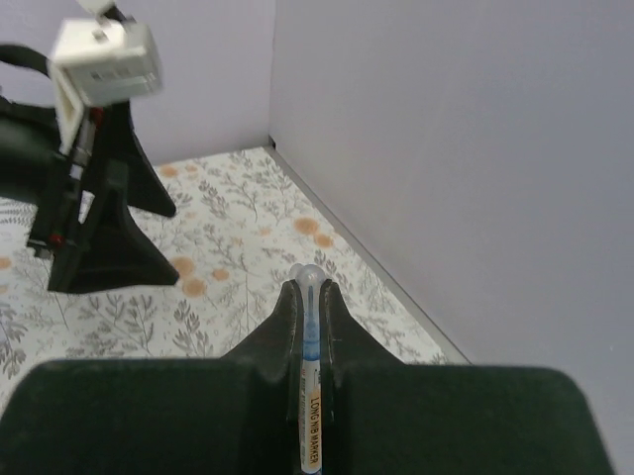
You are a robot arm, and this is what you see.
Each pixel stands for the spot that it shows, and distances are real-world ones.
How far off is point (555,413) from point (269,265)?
Approx. 51.7 cm
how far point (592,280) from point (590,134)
Approx. 13.3 cm
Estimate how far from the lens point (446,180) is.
Approx. 46.5 cm
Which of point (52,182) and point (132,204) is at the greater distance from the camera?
Point (132,204)
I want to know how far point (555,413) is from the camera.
Approx. 3.1 cm
